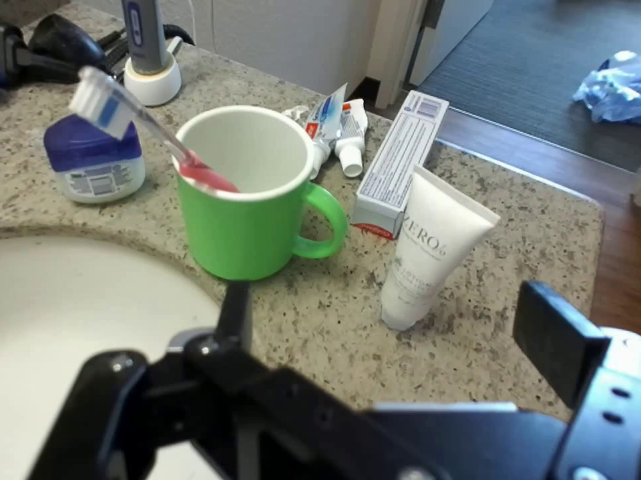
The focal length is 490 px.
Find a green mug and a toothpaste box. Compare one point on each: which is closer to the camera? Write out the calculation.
Green mug: pixel (250, 227), depth ≈ 26.0 cm
Toothpaste box: pixel (401, 163), depth ≈ 35.4 cm
Depths: 26.0 < 35.4
Answer: green mug
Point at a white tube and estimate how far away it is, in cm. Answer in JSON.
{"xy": [430, 247], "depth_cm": 24.0}
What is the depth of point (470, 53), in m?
2.101
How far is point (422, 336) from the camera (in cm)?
29.8
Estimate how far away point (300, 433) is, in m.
0.081
